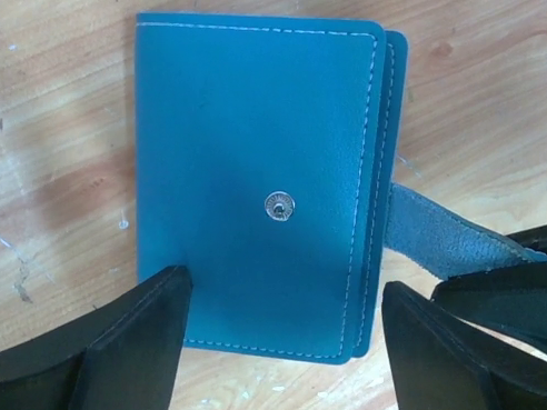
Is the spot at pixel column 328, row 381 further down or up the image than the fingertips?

The spot at pixel column 328, row 381 is further down in the image.

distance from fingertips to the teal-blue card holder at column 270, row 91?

Estimated at 5.8 centimeters.

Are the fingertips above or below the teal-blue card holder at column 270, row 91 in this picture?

The fingertips appear below the teal-blue card holder at column 270, row 91 in the picture.

